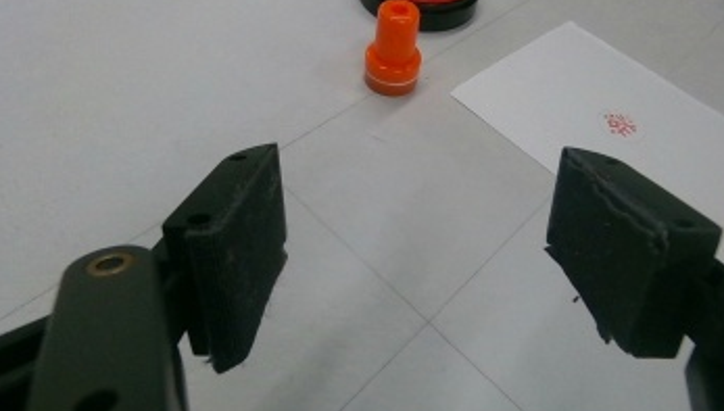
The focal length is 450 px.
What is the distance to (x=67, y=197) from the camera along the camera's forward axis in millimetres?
168

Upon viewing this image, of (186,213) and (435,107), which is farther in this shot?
(435,107)

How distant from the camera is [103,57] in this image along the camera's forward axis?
0.21 metres

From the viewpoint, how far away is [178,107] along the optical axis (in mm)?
198

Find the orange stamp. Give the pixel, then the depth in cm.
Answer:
[395, 49], 19.7 cm

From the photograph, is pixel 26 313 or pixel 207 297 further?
pixel 26 313

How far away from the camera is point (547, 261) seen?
0.546 feet

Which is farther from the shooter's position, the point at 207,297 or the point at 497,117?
the point at 497,117

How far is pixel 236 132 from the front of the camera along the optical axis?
0.631 feet

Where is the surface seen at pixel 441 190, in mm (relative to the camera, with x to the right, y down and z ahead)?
(32, -6, 182)

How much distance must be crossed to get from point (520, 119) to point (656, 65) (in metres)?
0.10

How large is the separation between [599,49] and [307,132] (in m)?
0.17

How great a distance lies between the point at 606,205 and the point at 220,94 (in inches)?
6.62

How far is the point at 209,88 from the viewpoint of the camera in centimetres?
20.7

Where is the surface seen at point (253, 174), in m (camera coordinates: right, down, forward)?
(-0.022, -0.006, 0.095)

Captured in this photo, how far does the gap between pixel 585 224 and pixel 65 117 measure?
0.20 metres

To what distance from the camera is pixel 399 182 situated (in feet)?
0.60

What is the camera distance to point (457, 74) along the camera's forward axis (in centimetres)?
22.6
